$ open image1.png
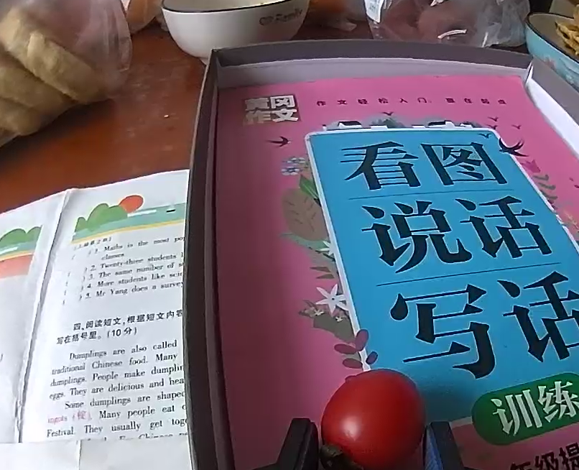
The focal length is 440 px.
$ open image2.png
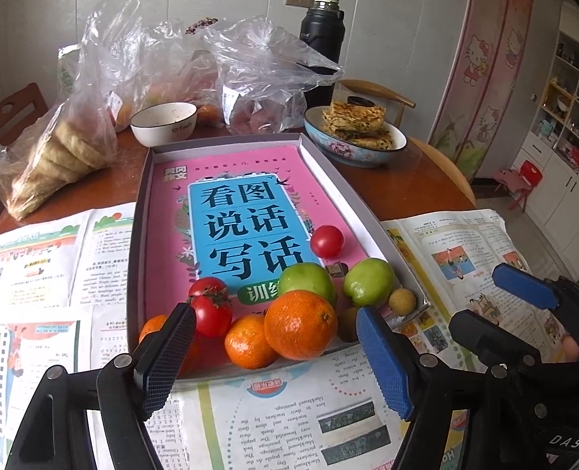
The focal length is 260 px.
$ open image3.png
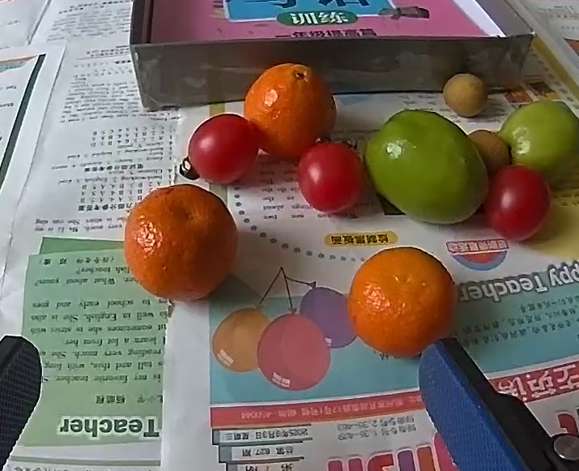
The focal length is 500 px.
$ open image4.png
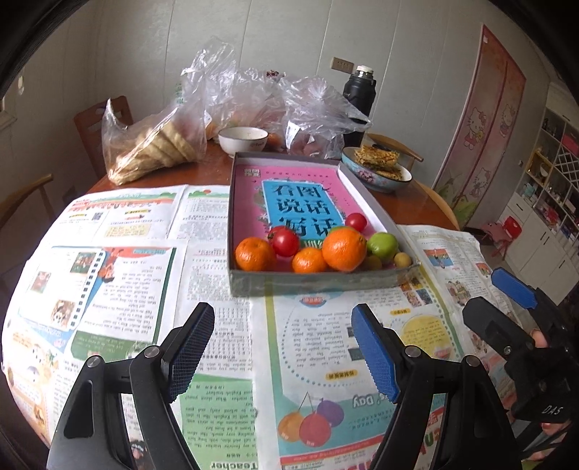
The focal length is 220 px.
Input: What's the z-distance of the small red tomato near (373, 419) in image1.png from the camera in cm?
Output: 10.4 centimetres or so.
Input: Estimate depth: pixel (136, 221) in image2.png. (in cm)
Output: Around 22.0 centimetres.
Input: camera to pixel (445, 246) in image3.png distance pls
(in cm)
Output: Looks like 20.8 centimetres.
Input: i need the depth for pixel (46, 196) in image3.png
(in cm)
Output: 21.1 centimetres or so.
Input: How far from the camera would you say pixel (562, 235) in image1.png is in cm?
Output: That's 18.3 centimetres.
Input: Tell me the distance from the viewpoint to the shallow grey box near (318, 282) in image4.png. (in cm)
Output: The depth is 22.1 centimetres.
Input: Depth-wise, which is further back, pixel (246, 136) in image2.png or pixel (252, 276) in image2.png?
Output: My answer is pixel (246, 136) in image2.png.
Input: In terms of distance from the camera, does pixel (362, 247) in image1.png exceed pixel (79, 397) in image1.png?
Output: yes
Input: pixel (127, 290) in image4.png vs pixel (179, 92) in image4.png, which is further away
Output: Pixel (179, 92) in image4.png is the more distant one.
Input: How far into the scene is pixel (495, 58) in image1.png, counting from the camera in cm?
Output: It's 27.8 centimetres away.
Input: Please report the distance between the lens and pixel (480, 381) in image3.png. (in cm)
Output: The depth is 9.6 centimetres.
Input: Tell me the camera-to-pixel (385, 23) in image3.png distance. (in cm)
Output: Depth: 29.5 centimetres.
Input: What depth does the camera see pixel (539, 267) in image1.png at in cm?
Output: Pixel (539, 267) in image1.png sits about 17.0 centimetres away.
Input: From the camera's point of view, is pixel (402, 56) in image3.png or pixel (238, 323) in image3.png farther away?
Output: The farther one is pixel (402, 56) in image3.png.
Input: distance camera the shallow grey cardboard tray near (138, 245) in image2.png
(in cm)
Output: It's 20.9 centimetres away.
